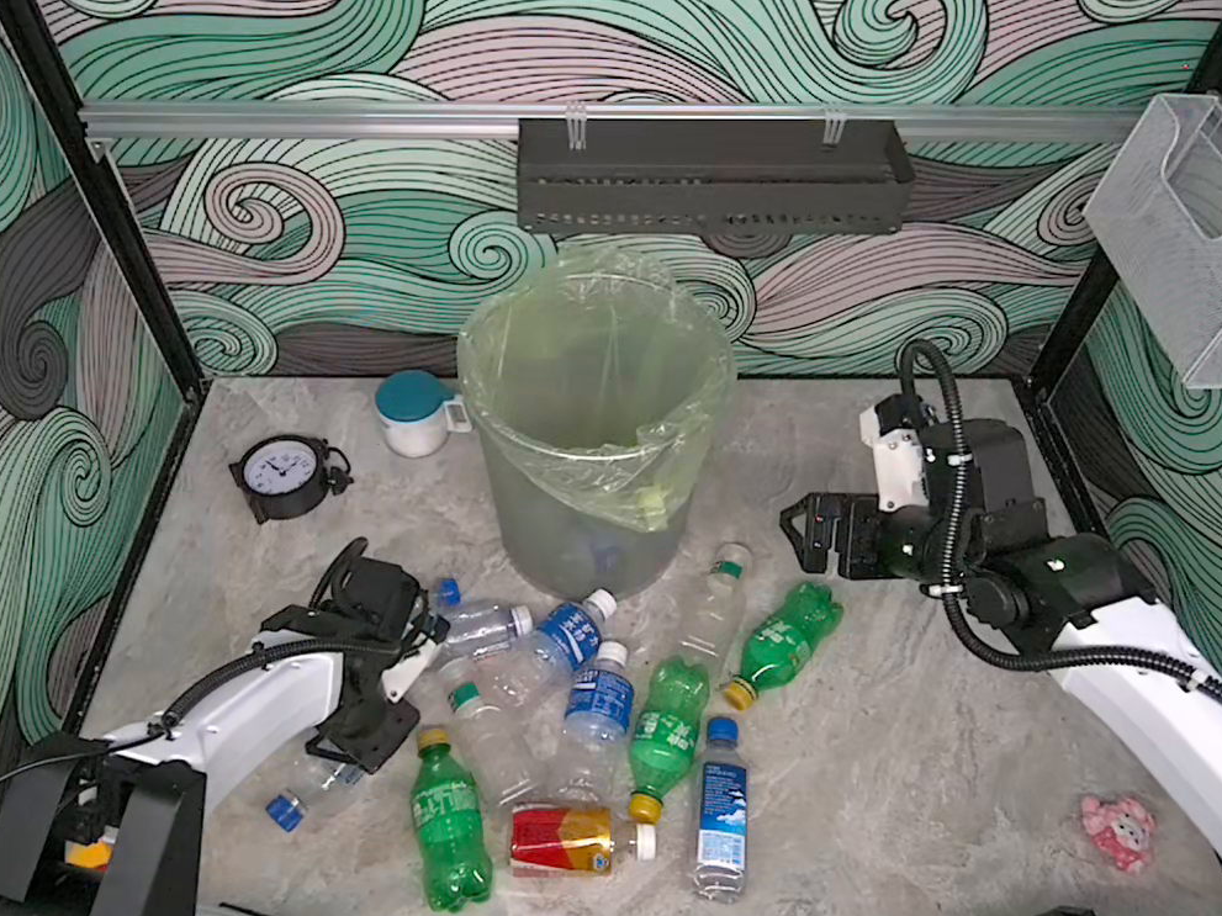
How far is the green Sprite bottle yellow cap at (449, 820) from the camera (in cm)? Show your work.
Physical size ≈ 16.2 cm
Opposite edges: (436, 730), (462, 909)
Size in pixels = √((462 - 436)² + (909 - 730)²) = 181 px
Focal length ≈ 900 px
Distance from the camera = focal length · physical size / size in pixels = 900 · 16.2 / 181 = 80.6 cm
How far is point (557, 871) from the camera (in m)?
0.799
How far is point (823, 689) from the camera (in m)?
0.947
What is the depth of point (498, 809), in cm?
81.2
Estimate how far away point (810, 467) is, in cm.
113.8
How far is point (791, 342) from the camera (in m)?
1.231
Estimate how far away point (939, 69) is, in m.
0.945
